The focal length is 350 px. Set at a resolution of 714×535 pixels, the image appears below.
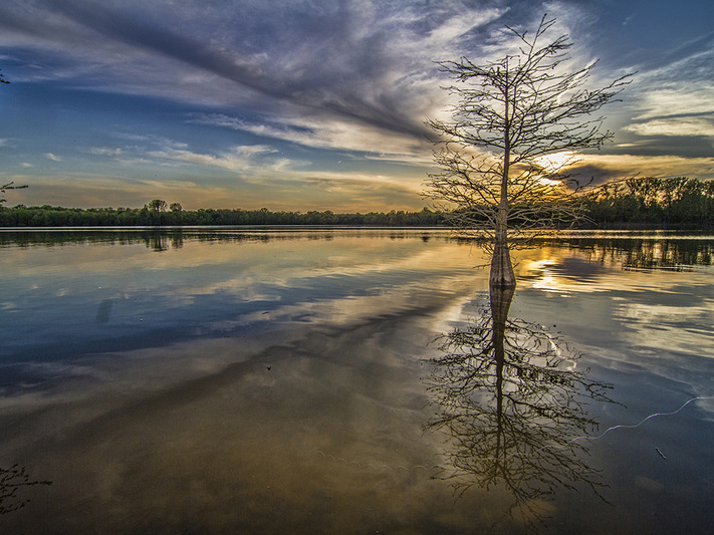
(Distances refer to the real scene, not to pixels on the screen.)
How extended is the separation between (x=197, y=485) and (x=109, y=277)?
17.5 metres

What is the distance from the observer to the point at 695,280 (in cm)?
1606

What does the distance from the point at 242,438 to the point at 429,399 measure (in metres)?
2.80

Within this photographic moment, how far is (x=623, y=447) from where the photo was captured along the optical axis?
4.28 m

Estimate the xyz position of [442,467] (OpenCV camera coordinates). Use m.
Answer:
(0.96, 2.26, 3.95)

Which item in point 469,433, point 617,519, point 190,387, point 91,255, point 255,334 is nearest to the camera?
point 617,519

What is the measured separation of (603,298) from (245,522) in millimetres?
13656

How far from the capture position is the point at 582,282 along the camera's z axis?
1602cm

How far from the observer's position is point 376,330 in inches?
355

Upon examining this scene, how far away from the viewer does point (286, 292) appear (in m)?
14.0

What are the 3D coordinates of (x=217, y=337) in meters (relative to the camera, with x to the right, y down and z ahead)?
(-3.42, 1.72, 8.49)

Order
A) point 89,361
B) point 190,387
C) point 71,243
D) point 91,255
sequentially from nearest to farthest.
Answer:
point 190,387 → point 89,361 → point 91,255 → point 71,243

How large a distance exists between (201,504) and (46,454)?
7.71 ft

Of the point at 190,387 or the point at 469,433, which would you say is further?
the point at 190,387

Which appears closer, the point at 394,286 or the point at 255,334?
the point at 255,334

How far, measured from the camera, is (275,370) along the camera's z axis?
6.60 metres

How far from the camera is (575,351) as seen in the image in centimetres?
750

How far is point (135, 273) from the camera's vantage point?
61.4ft

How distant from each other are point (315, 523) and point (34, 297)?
1527 centimetres

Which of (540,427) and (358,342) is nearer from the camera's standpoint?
(540,427)

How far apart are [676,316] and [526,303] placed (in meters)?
3.87

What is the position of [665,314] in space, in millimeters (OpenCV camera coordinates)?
(9052, 1392, 10303)

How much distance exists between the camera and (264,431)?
464 centimetres
